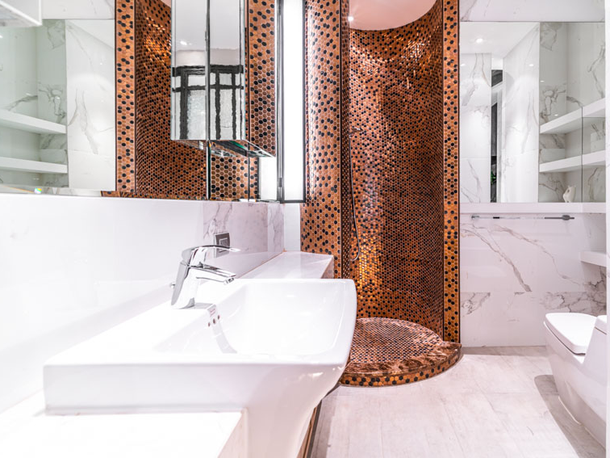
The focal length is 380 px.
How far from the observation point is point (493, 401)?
212cm

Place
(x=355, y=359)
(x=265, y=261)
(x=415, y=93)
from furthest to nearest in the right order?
(x=415, y=93) > (x=355, y=359) > (x=265, y=261)

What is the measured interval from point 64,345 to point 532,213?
3.15 meters

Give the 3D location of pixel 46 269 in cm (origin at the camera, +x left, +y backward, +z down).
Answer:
(44, -65, 7)

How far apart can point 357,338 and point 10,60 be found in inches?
113

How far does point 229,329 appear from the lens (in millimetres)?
1033

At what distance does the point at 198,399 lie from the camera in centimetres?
55

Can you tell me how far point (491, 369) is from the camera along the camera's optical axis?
2.56 meters

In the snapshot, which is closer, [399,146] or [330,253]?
[330,253]

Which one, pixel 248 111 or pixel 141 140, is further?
pixel 248 111

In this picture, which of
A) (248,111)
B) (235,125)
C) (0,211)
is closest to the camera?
(0,211)

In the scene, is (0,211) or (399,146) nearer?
(0,211)

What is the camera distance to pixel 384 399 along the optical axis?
7.20 feet

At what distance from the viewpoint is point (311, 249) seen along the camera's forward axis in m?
2.43

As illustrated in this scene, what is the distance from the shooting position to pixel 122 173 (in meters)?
0.83

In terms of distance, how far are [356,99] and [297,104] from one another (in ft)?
4.36

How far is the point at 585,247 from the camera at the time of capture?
289cm

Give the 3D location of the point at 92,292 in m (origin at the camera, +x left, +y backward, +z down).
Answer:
(0.42, -0.76, 0.13)

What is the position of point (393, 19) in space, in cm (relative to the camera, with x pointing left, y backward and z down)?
(-77, -324, -181)

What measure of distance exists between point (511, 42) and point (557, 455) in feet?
9.23

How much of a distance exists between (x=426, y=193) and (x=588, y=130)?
1248mm

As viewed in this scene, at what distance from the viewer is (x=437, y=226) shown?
306 cm

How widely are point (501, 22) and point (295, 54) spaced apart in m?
1.71
